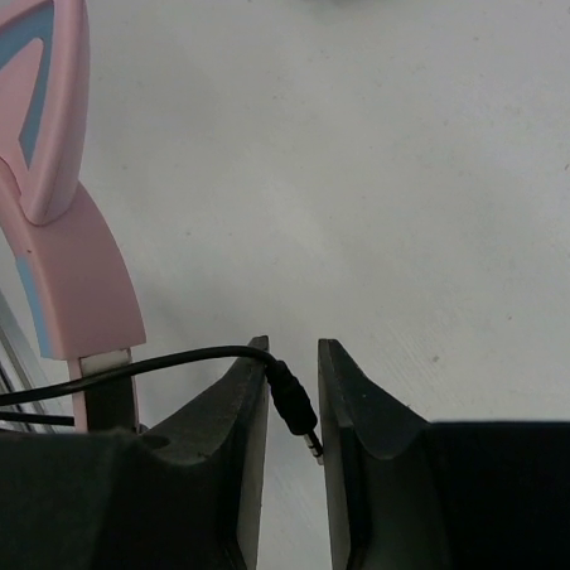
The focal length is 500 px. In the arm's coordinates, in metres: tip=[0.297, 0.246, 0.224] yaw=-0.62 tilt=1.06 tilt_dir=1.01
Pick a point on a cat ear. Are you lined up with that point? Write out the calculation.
Cat ear: pixel (13, 75)
Spot straight below the gripper: (327, 367)
Gap right in the picture ≈ -0.055 m
Gap up in the picture ≈ 0.056 m
Picture right, in the arm's axes = (cos(yaw), sin(yaw)) = (cos(-0.62), sin(-0.62)) = (0.814, -0.581)
Picture up, in the arm's axes = (-sin(yaw), cos(yaw)) = (0.581, 0.814)
Move = gap right × picture right + gap up × picture up = -0.055 × (0.814, -0.581) + 0.056 × (0.581, 0.814) = (-0.012, 0.078) m
New position = tip + move = (0.297, 0.246) + (-0.012, 0.078) = (0.285, 0.324) m
Length of the move = √((-0.012)² + 0.078²) = 0.079 m
Lined up (within 0.02 m)? 0.079 ≥ 0.02, so no
